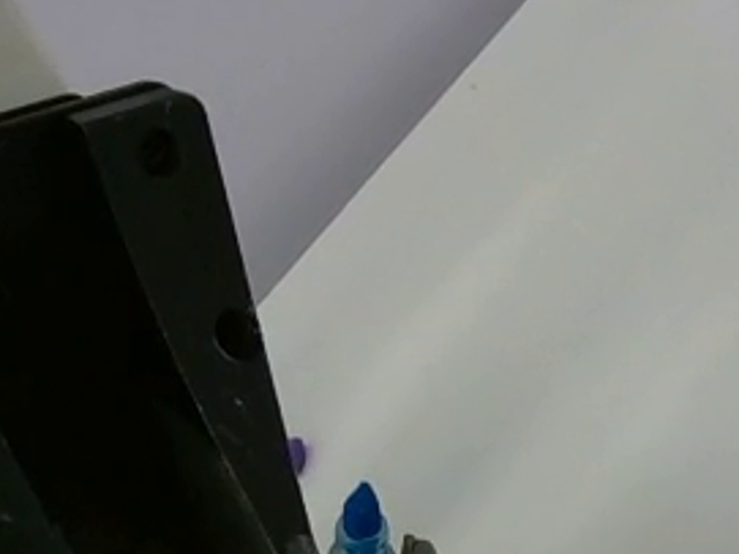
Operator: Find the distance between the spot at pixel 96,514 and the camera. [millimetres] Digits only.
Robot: 197
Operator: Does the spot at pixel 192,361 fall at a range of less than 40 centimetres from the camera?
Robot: yes
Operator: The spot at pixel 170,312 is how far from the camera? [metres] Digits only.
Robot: 0.174
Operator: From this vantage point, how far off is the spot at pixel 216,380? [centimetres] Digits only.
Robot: 17.3
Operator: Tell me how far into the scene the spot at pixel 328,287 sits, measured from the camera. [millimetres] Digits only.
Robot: 742
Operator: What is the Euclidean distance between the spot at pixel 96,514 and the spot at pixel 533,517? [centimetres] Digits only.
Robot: 30.7
